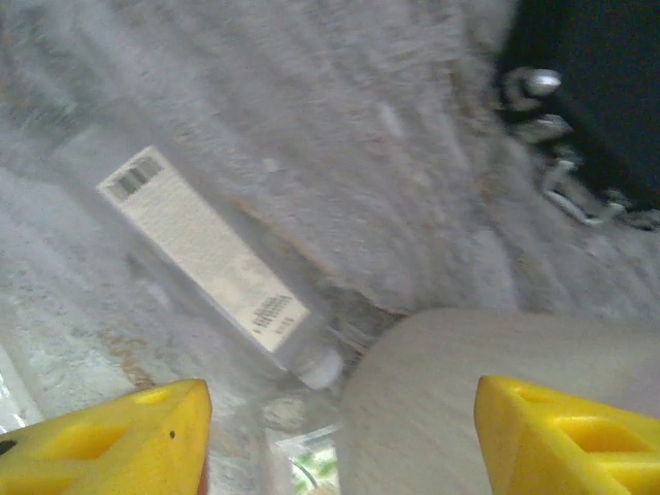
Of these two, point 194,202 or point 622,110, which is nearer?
point 194,202

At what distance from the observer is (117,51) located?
0.246 m

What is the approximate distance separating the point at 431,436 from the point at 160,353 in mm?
172

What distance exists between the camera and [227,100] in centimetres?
27.7

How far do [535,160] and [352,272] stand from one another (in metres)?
0.244

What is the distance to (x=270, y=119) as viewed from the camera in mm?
291

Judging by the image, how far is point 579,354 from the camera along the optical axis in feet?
0.621

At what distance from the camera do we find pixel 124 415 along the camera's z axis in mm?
72

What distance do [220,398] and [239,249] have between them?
11.7 centimetres

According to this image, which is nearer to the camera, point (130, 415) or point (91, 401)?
point (130, 415)

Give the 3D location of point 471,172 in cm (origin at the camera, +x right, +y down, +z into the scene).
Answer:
(12.8, -7.1, 37.9)

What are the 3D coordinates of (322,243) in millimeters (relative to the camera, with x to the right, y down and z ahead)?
(-10, -3, 309)

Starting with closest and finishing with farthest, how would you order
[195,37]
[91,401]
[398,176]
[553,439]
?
1. [553,439]
2. [91,401]
3. [195,37]
4. [398,176]

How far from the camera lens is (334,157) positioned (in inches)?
12.36

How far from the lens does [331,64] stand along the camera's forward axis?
1.027 feet

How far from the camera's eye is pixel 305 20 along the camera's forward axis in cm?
30.3

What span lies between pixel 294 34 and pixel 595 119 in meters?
0.276
